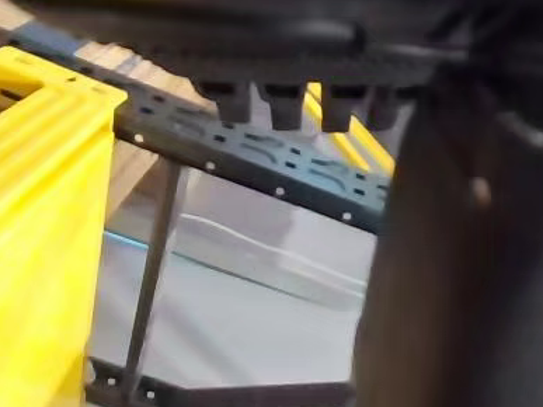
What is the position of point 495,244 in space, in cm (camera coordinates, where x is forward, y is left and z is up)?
(4.3, -2.4, -0.4)

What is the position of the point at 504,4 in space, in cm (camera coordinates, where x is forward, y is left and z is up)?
(4.5, -2.7, 2.3)

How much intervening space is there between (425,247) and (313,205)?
321 millimetres

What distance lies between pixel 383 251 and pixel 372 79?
0.026m

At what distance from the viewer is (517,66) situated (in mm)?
48

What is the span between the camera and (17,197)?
246 mm

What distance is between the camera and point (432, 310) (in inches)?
2.00

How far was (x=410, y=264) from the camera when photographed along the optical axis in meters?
0.054

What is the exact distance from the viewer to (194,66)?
62mm

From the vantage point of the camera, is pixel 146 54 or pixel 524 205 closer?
pixel 524 205

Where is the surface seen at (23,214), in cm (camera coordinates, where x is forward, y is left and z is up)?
(25.4, 14.1, -0.6)

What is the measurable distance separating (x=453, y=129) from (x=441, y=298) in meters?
0.020

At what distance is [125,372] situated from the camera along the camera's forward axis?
666 mm

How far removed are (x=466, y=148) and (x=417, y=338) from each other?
2.5 centimetres

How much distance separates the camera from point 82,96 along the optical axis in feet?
1.046

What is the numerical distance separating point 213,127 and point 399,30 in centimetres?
32.1

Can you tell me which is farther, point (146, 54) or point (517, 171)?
point (146, 54)

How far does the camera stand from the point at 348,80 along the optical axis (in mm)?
61

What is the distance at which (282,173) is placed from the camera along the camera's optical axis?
1.164 feet

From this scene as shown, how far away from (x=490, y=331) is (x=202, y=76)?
5.3 centimetres
